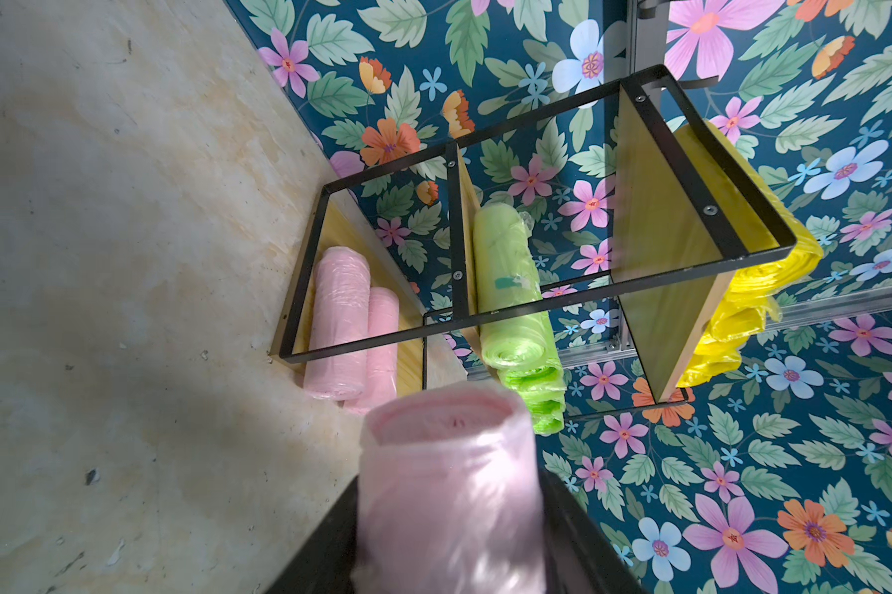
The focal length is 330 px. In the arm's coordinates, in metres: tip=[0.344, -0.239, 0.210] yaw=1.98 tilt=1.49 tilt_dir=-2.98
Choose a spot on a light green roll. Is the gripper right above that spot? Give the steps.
Light green roll: at (515, 338)
Going straight down, the gripper lands at: (6, 552)
Error right in the image ≈ 0.089 m
Error up in the image ≈ 0.126 m
Image right, in the arm's axes = (cos(yaw), sin(yaw)) = (cos(1.98), sin(1.98)) = (-0.398, 0.917)
Image up, in the arm's axes = (-sin(yaw), cos(yaw)) = (-0.917, -0.398)
Move = error right * image right + error up * image up = 0.089 * (-0.398, 0.917) + 0.126 * (-0.917, -0.398) = (-0.151, 0.031) m
Goal = tip + move = (0.344, -0.239) + (-0.151, 0.031) = (0.193, -0.208) m
Distance to move = sqrt((-0.151)^2 + 0.031^2) = 0.154 m
Lined up (within 0.02 m)? 0.154 >= 0.02, so no
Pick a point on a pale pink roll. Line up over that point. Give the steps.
Pale pink roll: at (343, 278)
Going straight down, the gripper lands at: (6, 552)
Error right in the image ≈ 0.060 m
Error up in the image ≈ 0.219 m
Image right, in the arm's axes = (cos(yaw), sin(yaw)) = (cos(1.98), sin(1.98)) = (-0.398, 0.917)
Image up, in the arm's axes = (-sin(yaw), cos(yaw)) = (-0.917, -0.398)
Move = error right * image right + error up * image up = 0.060 * (-0.398, 0.917) + 0.219 * (-0.917, -0.398) = (-0.225, -0.032) m
Goal = tip + move = (0.344, -0.239) + (-0.225, -0.032) = (0.119, -0.271) m
Distance to move = sqrt((-0.225)^2 + (-0.032)^2) = 0.227 m
Lined up before the move (within 0.02 m)? 0.227 >= 0.02, so no
